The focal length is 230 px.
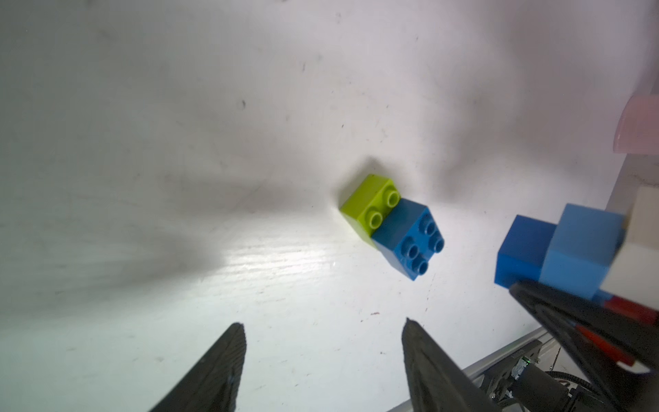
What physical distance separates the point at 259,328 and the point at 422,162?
0.488 feet

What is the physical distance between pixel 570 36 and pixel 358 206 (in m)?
0.288

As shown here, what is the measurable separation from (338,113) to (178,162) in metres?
0.080

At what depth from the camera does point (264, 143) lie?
11.2 cm

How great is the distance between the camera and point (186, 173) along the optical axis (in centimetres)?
10.0

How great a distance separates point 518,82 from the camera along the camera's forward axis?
7.91 inches

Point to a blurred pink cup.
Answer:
(638,127)

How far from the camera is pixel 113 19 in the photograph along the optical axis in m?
0.079

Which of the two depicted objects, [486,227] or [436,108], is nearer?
[436,108]

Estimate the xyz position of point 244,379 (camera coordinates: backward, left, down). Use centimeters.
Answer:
(-14.3, 5.0, 10.2)

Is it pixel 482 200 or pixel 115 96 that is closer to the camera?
pixel 115 96

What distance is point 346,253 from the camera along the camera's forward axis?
0.157 meters

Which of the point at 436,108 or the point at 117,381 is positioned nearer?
the point at 117,381

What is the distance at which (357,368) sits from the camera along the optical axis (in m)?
0.196

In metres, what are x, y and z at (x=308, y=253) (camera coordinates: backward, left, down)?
(-0.142, 0.011, 0.029)

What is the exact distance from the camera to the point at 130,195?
0.093 meters

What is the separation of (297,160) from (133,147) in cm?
6.8

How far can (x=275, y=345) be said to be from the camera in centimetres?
14.8
